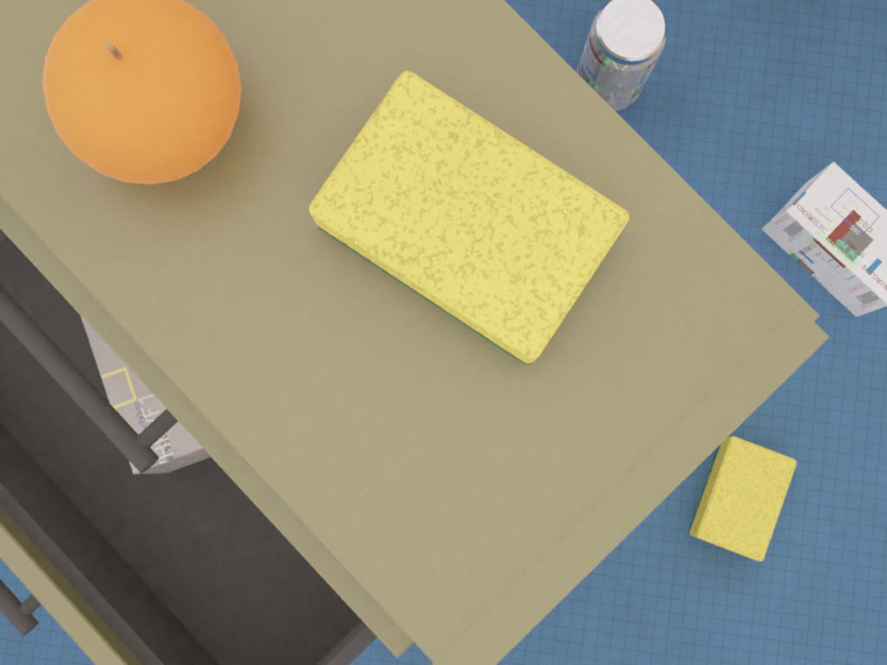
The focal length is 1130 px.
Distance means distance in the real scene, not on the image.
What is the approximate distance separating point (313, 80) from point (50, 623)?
766mm

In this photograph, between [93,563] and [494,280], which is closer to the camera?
[494,280]

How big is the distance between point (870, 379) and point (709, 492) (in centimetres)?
19.7

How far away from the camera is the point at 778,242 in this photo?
1.085 m

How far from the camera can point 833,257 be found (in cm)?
101.4

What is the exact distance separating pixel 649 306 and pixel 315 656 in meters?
0.339

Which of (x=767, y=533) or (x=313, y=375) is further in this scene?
(x=767, y=533)

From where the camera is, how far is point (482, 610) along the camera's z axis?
437 millimetres

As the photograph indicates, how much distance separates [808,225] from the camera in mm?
1012

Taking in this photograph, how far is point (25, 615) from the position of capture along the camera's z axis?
621mm

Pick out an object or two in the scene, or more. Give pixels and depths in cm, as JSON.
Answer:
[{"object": "sponge", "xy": [468, 217], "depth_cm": 42.5}]

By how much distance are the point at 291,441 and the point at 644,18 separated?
2.152ft

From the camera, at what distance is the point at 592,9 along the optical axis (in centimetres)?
111.9

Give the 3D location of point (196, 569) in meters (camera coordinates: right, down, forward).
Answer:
(-0.149, 0.142, 0.676)

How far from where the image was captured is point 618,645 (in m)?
1.048

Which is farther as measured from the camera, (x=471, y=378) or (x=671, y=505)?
(x=671, y=505)

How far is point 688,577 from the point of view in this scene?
1.055m

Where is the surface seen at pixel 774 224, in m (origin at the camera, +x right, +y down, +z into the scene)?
(0.312, -0.101, 1.059)
